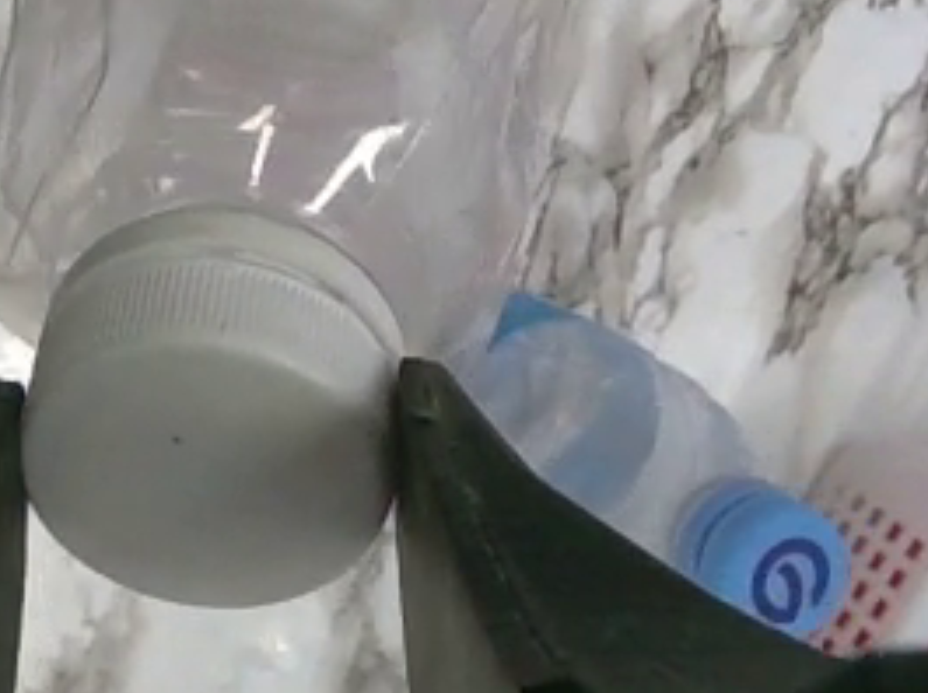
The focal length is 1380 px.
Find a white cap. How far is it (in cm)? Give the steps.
Pixel: (211, 411)
Edges: (198, 603), (221, 211)
Apparent span = √((221 − 198)² + (603 − 211)²) = 393 px
Real span ≈ 4.3 cm
Distance from the camera = focal length × real span / apparent span = 1380 × 4.3 / 393 = 15.1 cm
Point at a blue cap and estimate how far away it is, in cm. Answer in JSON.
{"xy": [779, 565], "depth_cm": 28.8}
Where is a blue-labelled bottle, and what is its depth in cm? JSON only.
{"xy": [632, 421], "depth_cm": 33.1}
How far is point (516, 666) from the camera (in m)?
0.072
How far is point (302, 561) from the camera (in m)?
0.148
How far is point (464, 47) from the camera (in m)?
0.177
